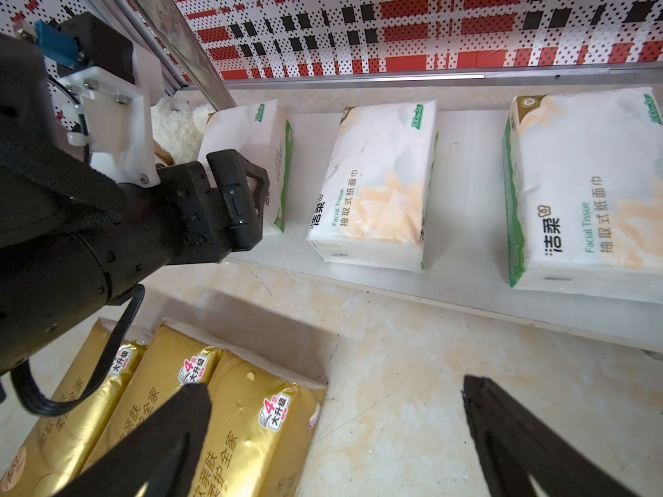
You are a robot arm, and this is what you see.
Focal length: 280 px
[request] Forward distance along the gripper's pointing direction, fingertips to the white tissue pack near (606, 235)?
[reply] 8.7 cm.
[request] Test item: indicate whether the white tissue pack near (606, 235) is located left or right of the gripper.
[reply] Right.
